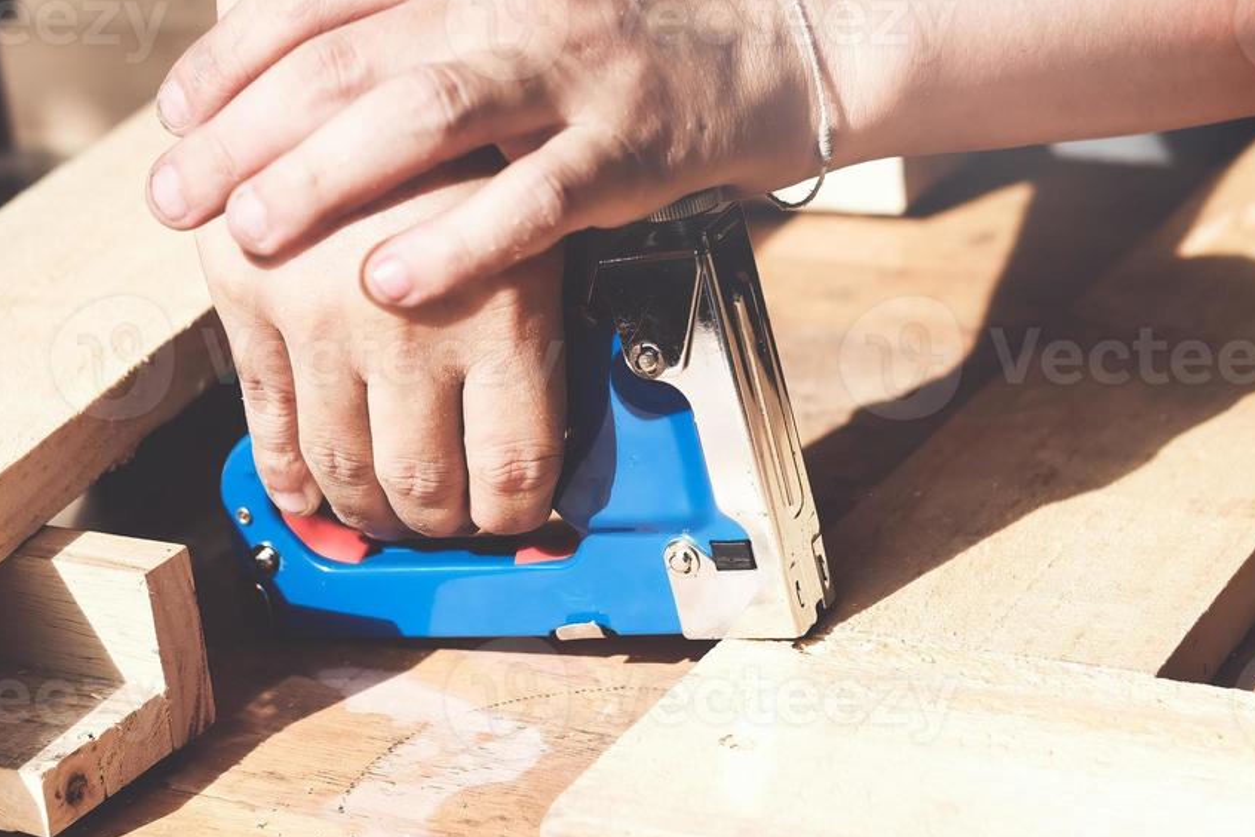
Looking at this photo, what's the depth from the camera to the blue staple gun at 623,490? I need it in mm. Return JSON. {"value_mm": 689}
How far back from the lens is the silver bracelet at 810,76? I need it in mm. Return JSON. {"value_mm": 676}
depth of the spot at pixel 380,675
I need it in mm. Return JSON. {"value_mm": 709}
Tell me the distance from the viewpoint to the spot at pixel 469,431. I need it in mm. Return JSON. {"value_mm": 675}
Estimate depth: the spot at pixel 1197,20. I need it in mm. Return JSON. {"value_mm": 712}
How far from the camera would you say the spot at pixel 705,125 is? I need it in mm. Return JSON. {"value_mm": 657}
